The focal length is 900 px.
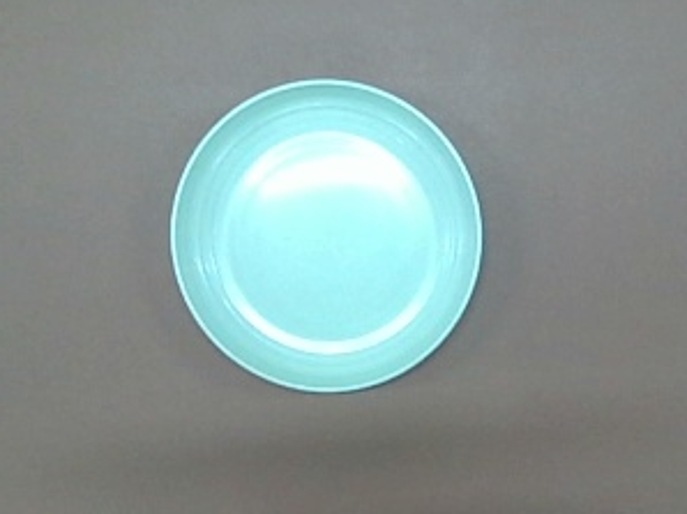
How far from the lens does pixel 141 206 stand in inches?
23.79

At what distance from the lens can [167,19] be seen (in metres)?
0.600

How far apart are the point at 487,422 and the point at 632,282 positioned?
13.6cm

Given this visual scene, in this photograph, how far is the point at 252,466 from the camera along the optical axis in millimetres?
605

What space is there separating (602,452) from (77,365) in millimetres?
363

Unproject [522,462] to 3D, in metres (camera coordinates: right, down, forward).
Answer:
(0.123, 0.141, 0.598)

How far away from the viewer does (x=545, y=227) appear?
59.4 centimetres

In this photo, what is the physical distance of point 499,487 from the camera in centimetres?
59.9

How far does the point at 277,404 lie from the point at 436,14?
10.88 inches

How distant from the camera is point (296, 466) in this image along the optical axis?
0.604m

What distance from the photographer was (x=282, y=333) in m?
0.595

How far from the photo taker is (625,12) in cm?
58.9

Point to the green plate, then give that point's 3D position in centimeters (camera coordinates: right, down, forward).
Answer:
(330, 236), at (-0.8, -1.2, 59.4)

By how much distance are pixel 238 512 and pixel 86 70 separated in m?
0.311

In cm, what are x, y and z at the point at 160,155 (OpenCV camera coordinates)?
(-12.0, -6.5, 60.3)
